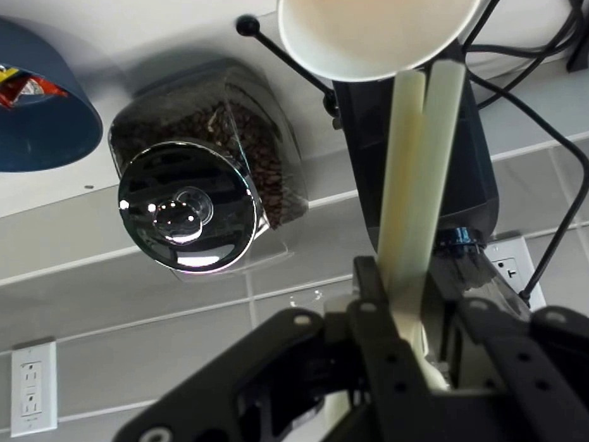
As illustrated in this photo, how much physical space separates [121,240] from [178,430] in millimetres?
662

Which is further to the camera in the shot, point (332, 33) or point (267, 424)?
point (332, 33)

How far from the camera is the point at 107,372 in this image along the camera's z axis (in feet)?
2.166

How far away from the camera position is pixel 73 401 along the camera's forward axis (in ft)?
2.179

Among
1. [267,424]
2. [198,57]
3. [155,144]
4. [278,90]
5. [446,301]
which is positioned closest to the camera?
[267,424]

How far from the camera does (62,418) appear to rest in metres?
0.663

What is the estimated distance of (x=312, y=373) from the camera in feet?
0.391

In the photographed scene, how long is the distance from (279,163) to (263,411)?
40.2cm

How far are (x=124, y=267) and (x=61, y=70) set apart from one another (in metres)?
0.341

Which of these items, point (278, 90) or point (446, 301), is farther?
point (278, 90)

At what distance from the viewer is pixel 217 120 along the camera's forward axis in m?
0.437

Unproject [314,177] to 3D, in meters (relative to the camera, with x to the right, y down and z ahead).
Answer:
(0.028, -0.059, 0.635)

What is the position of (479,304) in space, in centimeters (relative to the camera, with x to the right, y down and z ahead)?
(5.1, 2.3, 12.6)

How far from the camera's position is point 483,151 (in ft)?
1.166

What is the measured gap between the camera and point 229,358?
105 millimetres

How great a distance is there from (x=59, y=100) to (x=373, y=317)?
48.1 cm

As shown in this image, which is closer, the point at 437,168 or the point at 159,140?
the point at 437,168

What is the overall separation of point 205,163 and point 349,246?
0.248 meters

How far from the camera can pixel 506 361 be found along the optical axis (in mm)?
94

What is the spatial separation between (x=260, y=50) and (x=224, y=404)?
17.64 inches

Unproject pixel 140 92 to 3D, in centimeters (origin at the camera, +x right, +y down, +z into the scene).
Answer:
(-17.0, -14.2, 52.4)

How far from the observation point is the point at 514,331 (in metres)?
0.112

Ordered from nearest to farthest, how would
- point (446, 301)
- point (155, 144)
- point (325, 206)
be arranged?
point (446, 301)
point (155, 144)
point (325, 206)
